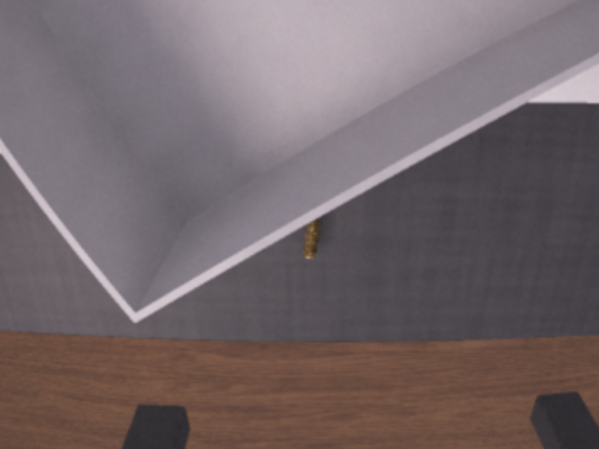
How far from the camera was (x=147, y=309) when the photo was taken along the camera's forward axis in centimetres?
12.9

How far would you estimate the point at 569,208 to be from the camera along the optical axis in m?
0.183

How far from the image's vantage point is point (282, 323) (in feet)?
0.677

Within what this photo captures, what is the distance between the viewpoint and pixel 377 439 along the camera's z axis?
1221 mm

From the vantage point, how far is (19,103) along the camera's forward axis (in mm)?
125

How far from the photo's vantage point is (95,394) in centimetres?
119.3

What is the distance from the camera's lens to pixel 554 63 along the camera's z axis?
11.0 centimetres

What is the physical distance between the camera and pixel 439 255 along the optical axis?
0.193m

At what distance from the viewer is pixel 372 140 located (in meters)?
0.137
